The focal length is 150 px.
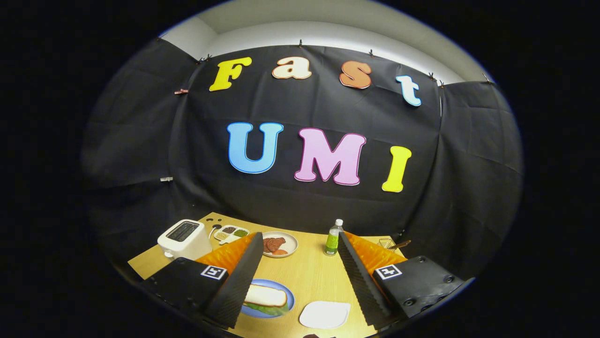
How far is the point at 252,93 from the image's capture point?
73.1 cm

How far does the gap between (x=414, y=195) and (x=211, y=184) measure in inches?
49.96

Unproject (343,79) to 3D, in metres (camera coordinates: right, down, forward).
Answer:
(0.224, -0.627, 0.692)

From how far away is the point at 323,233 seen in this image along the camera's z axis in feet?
2.748

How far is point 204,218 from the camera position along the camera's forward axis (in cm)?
74.7

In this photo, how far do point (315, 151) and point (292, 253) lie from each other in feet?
1.818

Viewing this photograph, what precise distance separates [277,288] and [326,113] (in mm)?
886

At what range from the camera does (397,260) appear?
0.078m

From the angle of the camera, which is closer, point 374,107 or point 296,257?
point 296,257

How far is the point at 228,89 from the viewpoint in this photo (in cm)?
73.3

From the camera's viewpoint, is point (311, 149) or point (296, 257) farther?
point (311, 149)

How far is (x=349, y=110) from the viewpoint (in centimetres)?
71.2

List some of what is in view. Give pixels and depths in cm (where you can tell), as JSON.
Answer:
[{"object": "blue plate", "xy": [289, 297]}, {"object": "wooden table", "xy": [309, 272], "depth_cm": 46.2}, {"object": "white toaster", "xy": [184, 239], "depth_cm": 33.5}, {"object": "green bottle", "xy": [333, 238], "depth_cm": 55.8}, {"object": "wire basket", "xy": [387, 242]}, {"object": "white tray", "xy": [325, 313]}]

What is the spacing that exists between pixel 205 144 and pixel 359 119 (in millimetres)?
915

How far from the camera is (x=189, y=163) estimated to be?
84.4cm

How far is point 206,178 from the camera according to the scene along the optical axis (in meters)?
0.846

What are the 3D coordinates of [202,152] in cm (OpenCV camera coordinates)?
(-64.5, -16.3, 81.8)

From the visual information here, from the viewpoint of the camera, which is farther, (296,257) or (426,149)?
(426,149)
